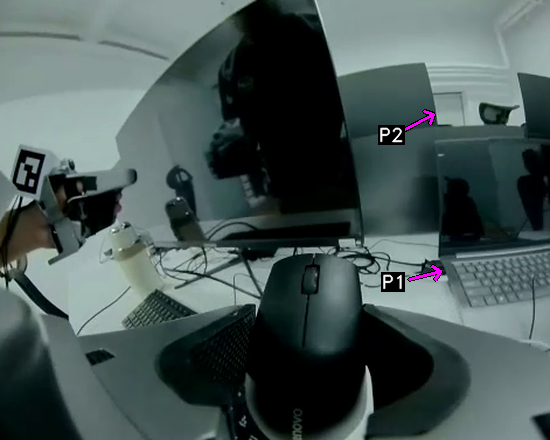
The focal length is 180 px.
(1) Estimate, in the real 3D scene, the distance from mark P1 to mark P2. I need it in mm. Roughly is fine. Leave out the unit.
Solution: 448
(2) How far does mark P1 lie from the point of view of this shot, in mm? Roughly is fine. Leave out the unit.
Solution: 233
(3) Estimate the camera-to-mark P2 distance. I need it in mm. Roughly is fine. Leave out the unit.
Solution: 337
